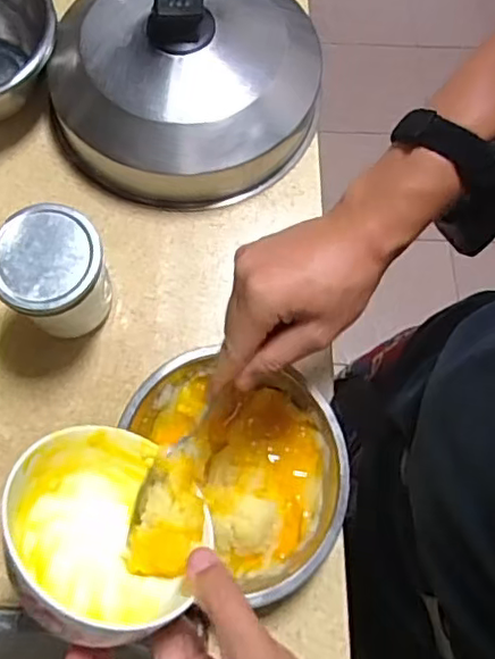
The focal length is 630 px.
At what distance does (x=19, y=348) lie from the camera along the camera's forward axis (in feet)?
1.91

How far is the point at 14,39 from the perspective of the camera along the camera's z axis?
0.66m

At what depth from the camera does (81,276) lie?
1.570 ft

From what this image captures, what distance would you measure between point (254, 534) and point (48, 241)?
26.2 centimetres

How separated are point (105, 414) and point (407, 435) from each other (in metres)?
0.25

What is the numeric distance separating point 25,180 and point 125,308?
17.7 centimetres

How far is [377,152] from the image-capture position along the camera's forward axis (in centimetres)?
162.1

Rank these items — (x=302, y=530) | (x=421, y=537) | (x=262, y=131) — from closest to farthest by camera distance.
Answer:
(x=421, y=537), (x=302, y=530), (x=262, y=131)

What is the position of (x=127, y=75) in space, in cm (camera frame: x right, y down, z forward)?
(-11.4, -24.4, 55.9)

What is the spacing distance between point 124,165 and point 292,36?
25.6 centimetres

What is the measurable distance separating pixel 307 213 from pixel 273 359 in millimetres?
584

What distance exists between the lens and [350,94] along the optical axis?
1.61 m

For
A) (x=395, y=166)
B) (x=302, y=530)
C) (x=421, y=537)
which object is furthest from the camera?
(x=302, y=530)

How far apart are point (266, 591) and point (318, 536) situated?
0.170 ft

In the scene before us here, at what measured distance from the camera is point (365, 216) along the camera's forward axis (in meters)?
0.40

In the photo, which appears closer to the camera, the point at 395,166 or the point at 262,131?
the point at 395,166

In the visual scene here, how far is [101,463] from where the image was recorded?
1.495 ft

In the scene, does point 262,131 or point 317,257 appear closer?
point 317,257

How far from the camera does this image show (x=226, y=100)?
71.0 centimetres

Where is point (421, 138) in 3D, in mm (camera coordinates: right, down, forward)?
(107, -120, 378)

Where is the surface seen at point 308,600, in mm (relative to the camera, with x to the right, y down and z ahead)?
(44, 195, 555)

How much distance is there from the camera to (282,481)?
53.4cm
